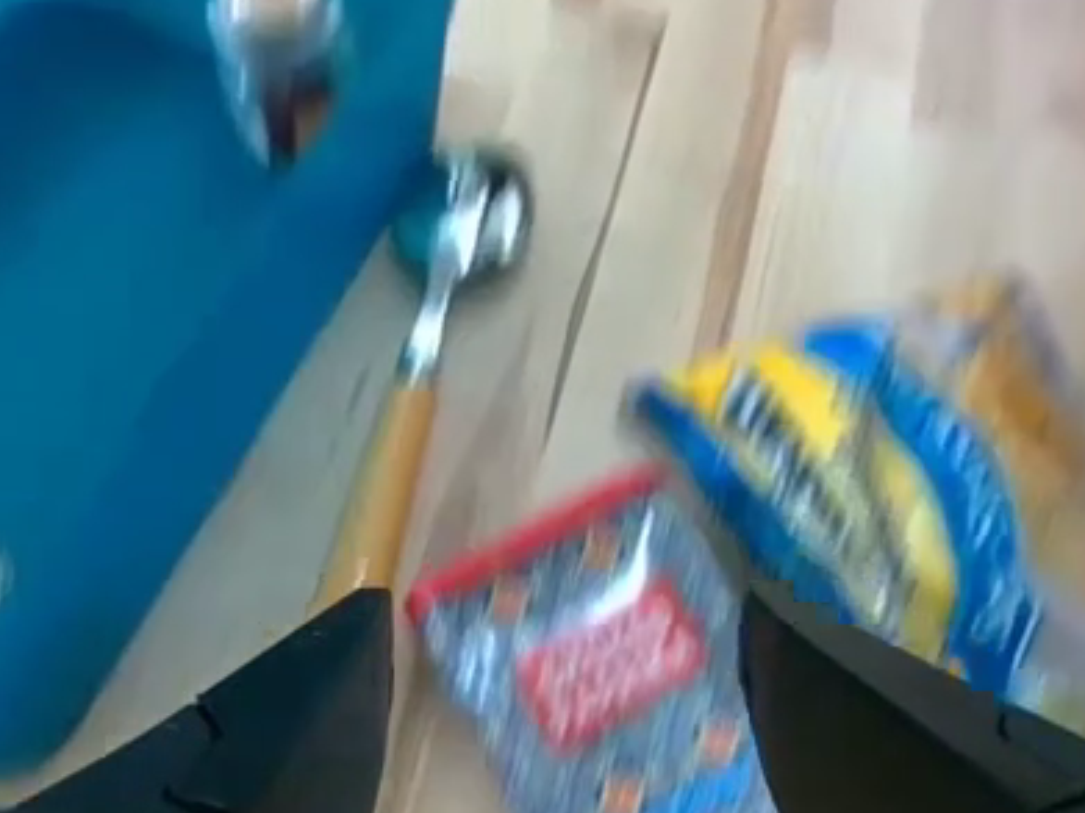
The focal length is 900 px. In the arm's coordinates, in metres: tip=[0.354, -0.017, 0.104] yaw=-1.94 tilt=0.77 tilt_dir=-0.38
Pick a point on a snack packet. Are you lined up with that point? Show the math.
Snack packet: at (578, 622)
Spot straight below the gripper: (539, 721)
Gap right in the picture ≈ 0.008 m
Gap up in the picture ≈ 0.020 m
Picture right, in the arm's axes = (cos(yaw), sin(yaw)) = (cos(-1.94), sin(-1.94)) = (-0.361, -0.933)
Picture up, in the arm's axes = (-sin(yaw), cos(yaw)) = (0.933, -0.361)
Move = gap right × picture right + gap up × picture up = 0.008 × (-0.361, -0.933) + 0.020 × (0.933, -0.361) = (0.016, -0.015) m
Target = tip + move = (0.354, -0.017) + (0.016, -0.015) = (0.370, -0.032) m
Length of the move = √(0.016² + (-0.015)²) = 0.022 m
Lined up (within 0.02 m)? 0.022 ≥ 0.02, so no
